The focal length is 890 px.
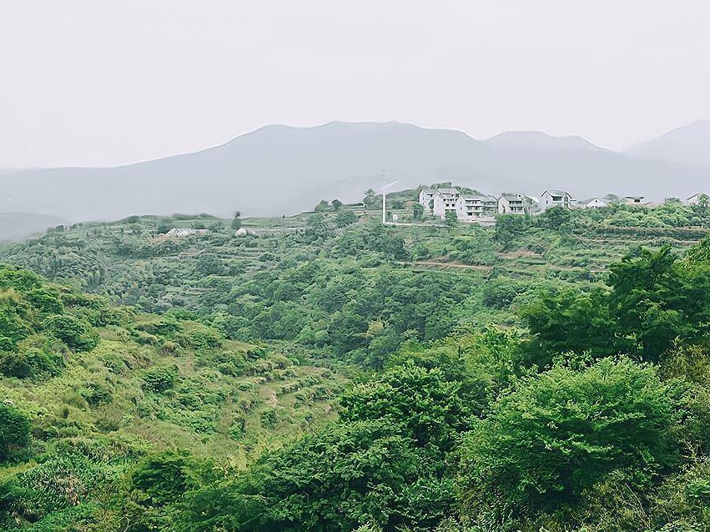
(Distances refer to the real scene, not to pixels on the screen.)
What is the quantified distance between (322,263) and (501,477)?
57082 millimetres

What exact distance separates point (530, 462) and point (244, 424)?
81.0 feet

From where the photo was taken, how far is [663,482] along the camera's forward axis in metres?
14.5

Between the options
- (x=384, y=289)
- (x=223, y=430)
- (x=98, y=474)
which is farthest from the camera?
(x=384, y=289)

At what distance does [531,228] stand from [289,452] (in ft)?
188

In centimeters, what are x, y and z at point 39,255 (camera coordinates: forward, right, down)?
(8250, -2639, -117)

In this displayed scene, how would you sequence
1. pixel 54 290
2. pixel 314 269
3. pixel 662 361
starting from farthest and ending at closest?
pixel 314 269 > pixel 54 290 > pixel 662 361

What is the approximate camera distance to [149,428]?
3572cm

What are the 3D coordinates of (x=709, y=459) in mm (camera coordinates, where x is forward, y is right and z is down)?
(14255, 5847, 3208)

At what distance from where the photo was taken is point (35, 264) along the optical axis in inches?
3120

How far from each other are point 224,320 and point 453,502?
47.3 metres

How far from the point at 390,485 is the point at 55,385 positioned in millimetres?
21528

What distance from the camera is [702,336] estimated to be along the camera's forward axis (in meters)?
19.9

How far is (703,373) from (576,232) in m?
53.0

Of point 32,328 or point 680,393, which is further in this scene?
point 32,328

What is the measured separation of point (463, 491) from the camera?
17.2 m

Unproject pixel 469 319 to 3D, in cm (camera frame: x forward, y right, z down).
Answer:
(4946, 644, 297)

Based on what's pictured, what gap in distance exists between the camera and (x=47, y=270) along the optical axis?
7751 cm

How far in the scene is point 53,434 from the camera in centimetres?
3170

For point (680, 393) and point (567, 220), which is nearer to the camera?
point (680, 393)

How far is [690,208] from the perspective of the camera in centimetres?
7458

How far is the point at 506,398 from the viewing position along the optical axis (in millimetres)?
17413

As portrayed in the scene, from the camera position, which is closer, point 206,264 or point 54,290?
point 54,290
